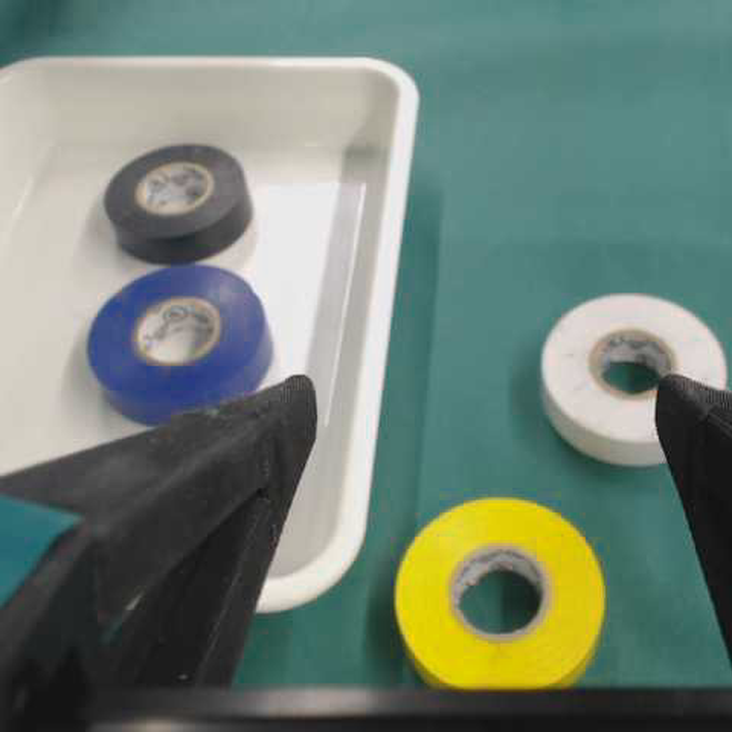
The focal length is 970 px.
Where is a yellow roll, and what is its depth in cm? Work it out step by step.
Location: (485, 534)
Opposite edges: (395, 593), (604, 593)
Size in pixels = 604 - 395 = 209 px
Physical size ≈ 7.4 cm
Depth = focal length · physical size / size in pixels = 970 · 7.4 / 209 = 34.3 cm
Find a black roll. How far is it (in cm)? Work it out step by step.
Location: (177, 205)
Opposite edges: (113, 226), (244, 182)
Size in pixels = √((244 - 113)² + (226 - 182)²) = 138 px
Physical size ≈ 6.5 cm
Depth = focal length · physical size / size in pixels = 970 · 6.5 / 138 = 45.7 cm
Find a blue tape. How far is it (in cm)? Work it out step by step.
Location: (180, 342)
Opposite edges: (93, 368), (262, 312)
Size in pixels = √((262 - 93)² + (368 - 312)²) = 178 px
Physical size ≈ 7.3 cm
Depth = focal length · physical size / size in pixels = 970 · 7.3 / 178 = 39.8 cm
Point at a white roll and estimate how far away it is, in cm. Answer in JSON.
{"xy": [648, 331], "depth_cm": 41.7}
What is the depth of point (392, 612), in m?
0.364
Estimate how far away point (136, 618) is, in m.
0.127
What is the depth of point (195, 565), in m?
0.135
